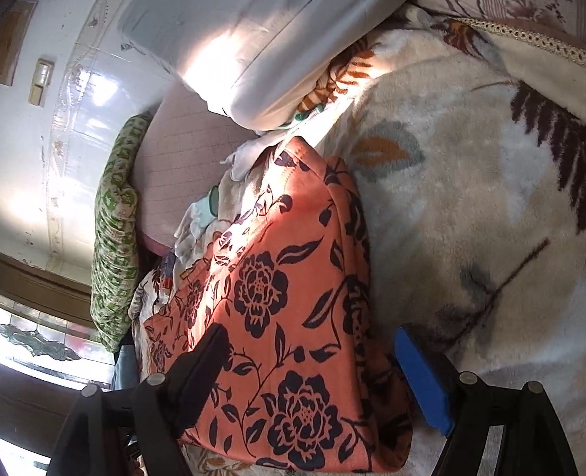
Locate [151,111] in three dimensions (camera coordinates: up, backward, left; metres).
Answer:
(0.390, -0.630, 0.432)

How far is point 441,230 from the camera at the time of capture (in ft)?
0.459

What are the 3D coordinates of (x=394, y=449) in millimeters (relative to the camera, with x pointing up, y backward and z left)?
(-113, -95, -53)

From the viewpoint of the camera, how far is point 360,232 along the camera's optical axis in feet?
0.587

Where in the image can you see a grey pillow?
(271,30)

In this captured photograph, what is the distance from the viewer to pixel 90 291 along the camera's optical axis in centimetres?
112.1

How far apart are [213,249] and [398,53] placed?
341 mm

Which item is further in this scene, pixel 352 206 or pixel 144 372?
pixel 144 372

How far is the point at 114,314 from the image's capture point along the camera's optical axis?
0.670 meters

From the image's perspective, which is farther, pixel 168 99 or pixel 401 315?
pixel 168 99

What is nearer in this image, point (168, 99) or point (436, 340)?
point (436, 340)

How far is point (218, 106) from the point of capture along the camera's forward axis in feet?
0.906

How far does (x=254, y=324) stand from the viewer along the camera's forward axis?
0.702 ft

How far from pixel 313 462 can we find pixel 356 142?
24.4 centimetres

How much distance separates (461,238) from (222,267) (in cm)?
25.9

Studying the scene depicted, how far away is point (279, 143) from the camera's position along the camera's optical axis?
0.336 metres

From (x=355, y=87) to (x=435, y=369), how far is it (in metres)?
0.278

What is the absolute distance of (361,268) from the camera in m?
0.164
